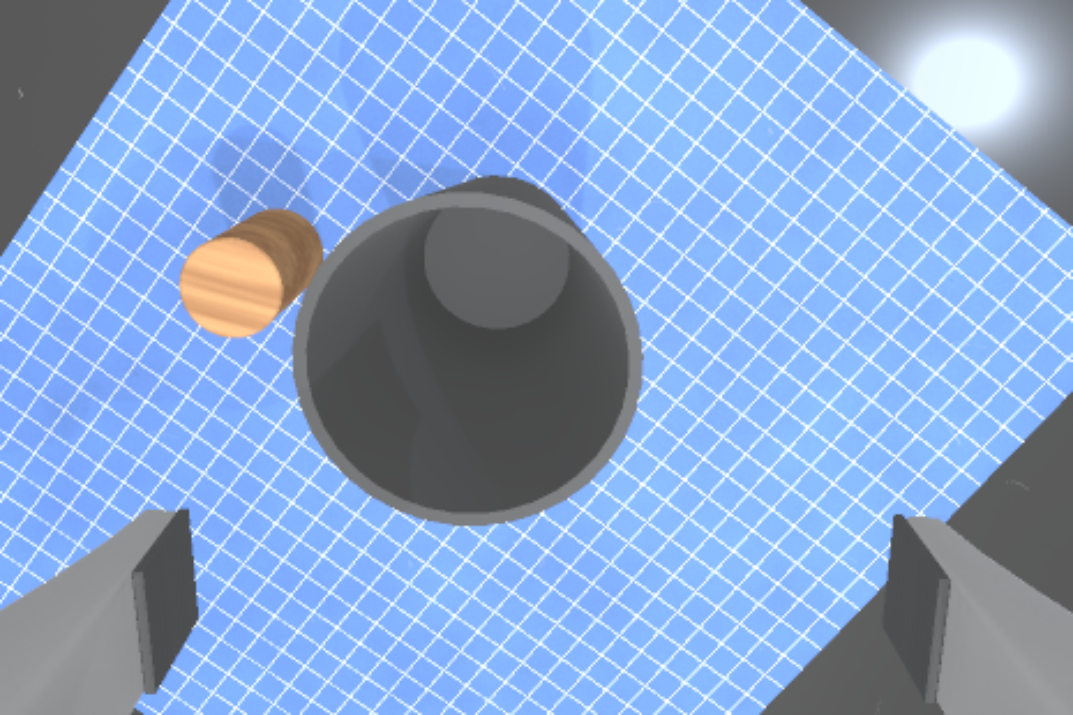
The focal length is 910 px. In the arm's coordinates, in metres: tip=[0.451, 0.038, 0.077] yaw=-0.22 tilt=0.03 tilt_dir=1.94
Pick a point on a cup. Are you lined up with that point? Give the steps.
Cup: at (469, 356)
Spot straight below the gripper: (548, 272)
Gap right in the image ~ -0.024 m
Gap up in the image ~ -0.020 m
Image right, in the arm's axes = (cos(yaw), sin(yaw)) = (cos(-0.22), sin(-0.22)) = (0.976, -0.218)
Image up, in the arm's axes = (-sin(yaw), cos(yaw)) = (0.218, 0.976)
Move = gap right * image right + gap up * image up = -0.024 * (0.976, -0.218) + (-0.020) * (0.218, 0.976) = (-0.028, -0.014) m
Goal = tip + move = (0.451, 0.038) + (-0.028, -0.014) = (0.423, 0.024) m
Length of the move = sqrt((-0.028)**2 + (-0.014)**2) = 0.031 m
Lined up (within 0.02 m)? 0.031 >= 0.02, so no
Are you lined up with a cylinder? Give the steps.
Cylinder: at (250, 273)
Spot straight below the gripper: (548, 272)
Gap right in the image ~ -0.081 m
Gap up in the image ~ 0.011 m
Image right, in the arm's axes = (cos(yaw), sin(yaw)) = (cos(-0.22), sin(-0.22)) = (0.976, -0.218)
Image up, in the arm's axes = (-sin(yaw), cos(yaw)) = (0.218, 0.976)
Move = gap right * image right + gap up * image up = -0.081 * (0.976, -0.218) + 0.011 * (0.218, 0.976) = (-0.077, 0.028) m
Goal = tip + move = (0.451, 0.038) + (-0.077, 0.028) = (0.374, 0.066) m
Length of the move = sqrt((-0.077)**2 + 0.028**2) = 0.082 m
Lined up (within 0.02 m)? 0.082 >= 0.02, so no
